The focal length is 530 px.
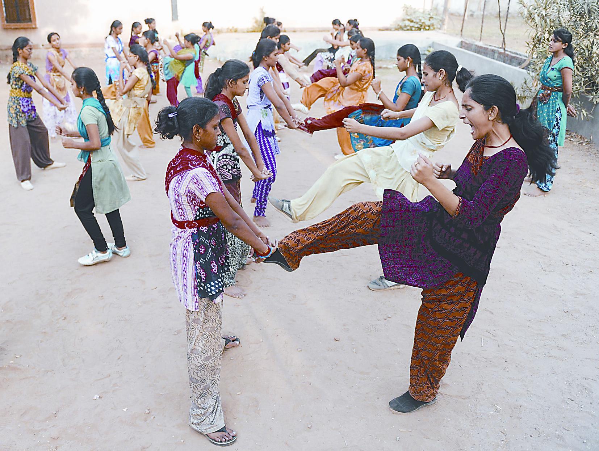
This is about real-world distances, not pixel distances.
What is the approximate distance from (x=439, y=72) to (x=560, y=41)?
3.37 meters

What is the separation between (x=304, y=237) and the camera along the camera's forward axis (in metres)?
2.71

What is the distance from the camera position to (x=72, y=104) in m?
8.24

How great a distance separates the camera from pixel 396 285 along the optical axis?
422cm

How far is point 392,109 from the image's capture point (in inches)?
191

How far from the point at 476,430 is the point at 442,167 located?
1.43 metres

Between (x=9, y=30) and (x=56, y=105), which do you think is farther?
(x=9, y=30)

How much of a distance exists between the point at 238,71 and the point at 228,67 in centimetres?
8

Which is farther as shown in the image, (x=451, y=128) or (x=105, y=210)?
(x=105, y=210)

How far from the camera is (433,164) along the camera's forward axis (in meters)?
3.07

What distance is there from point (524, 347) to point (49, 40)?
7.86 meters

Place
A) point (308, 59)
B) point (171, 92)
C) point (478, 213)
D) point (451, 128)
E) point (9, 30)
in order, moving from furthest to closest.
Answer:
point (9, 30), point (308, 59), point (171, 92), point (451, 128), point (478, 213)

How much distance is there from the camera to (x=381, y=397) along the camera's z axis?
309 centimetres

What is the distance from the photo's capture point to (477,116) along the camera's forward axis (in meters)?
2.39

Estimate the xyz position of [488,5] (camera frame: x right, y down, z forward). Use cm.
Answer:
(603, -699, 1680)

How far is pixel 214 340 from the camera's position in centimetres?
267

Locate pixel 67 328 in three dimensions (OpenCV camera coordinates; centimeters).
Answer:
(-161, 72, 366)

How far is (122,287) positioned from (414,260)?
99.9 inches

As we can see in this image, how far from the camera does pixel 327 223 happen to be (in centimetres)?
266

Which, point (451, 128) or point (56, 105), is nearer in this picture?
point (451, 128)

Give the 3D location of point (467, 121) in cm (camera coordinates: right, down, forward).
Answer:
(80, -49, 250)

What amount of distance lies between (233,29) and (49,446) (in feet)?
56.2

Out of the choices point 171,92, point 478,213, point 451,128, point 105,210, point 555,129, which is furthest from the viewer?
point 171,92
